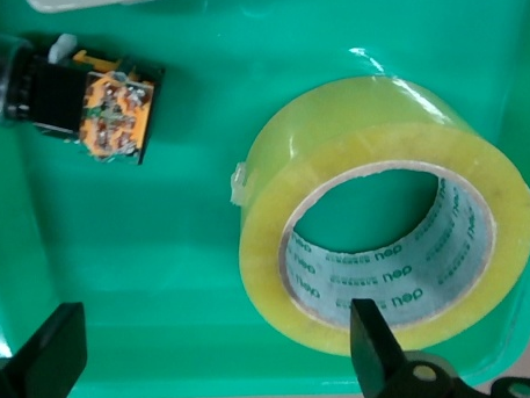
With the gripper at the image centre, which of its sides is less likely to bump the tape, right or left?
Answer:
left
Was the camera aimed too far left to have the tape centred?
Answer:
yes
